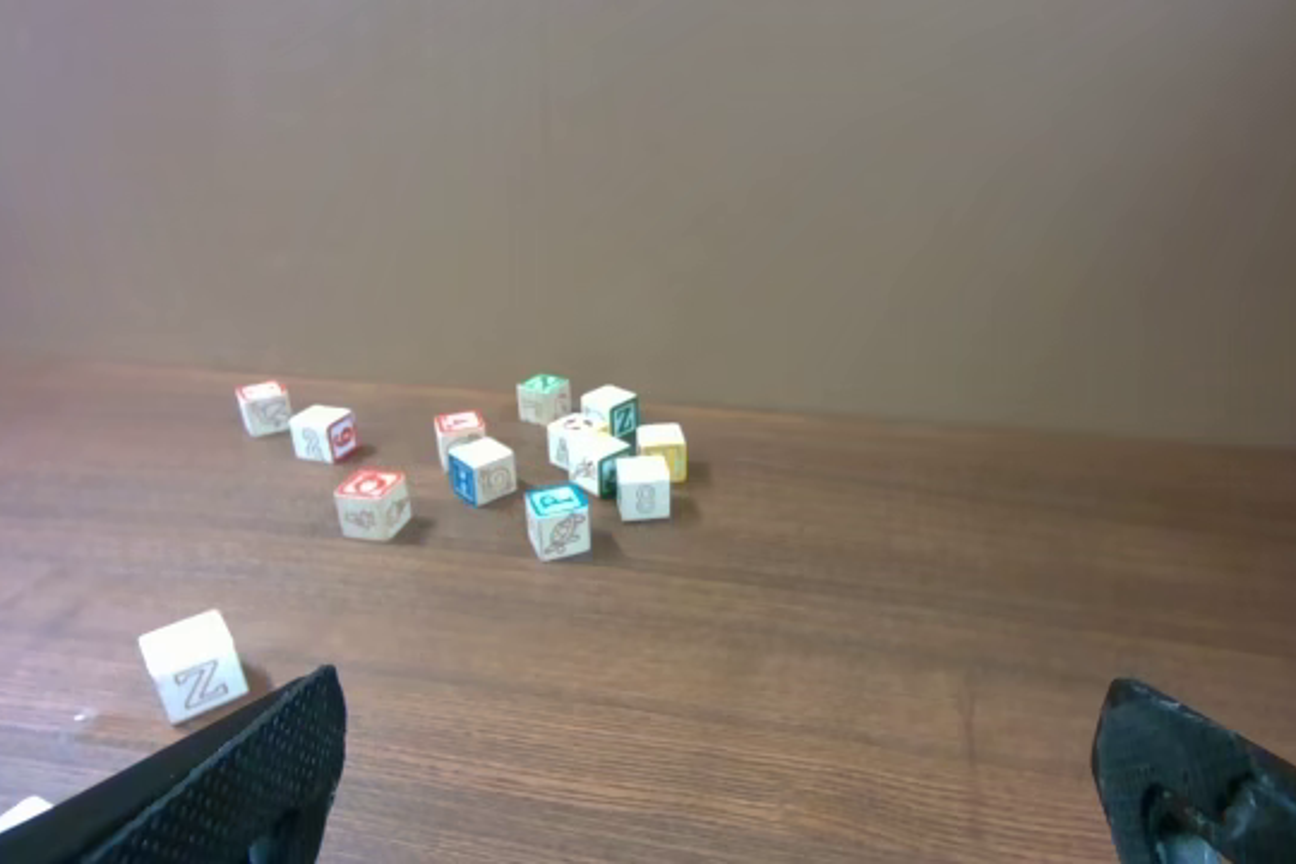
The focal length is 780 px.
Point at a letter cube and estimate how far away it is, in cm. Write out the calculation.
Position in the image: (553, 505)
Edge pixels: (552, 488), (565, 554)
Size in pixels = sqrt((565 - 552)^2 + (554 - 488)^2) = 67 px
True size ≈ 3.8 cm
Distance = focal length * true size / size in pixels = 780 * 3.8 / 67 = 44.2 cm
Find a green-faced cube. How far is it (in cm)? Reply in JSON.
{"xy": [543, 394], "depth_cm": 58.9}
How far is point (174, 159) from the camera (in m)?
0.613
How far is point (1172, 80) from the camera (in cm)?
50.7
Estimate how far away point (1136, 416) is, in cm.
61.0
